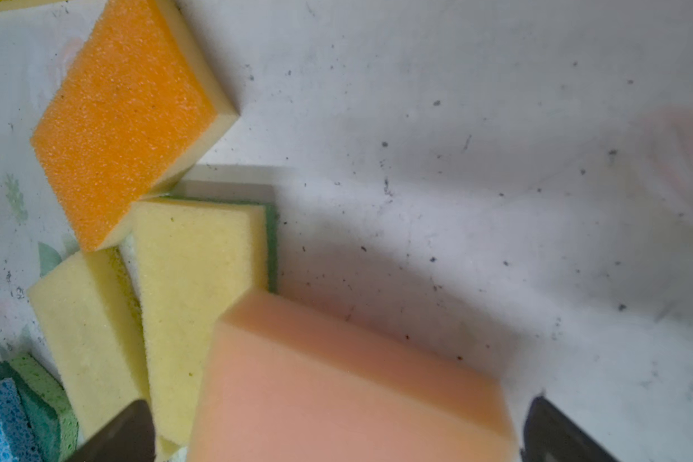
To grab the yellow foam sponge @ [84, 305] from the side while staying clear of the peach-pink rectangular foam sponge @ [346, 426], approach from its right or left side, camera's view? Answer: left
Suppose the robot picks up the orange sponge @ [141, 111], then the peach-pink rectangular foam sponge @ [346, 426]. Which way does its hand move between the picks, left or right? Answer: right
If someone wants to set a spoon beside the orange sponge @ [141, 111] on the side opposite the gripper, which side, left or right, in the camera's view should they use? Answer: left
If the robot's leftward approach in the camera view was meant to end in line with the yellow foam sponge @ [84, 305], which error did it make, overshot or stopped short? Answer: stopped short
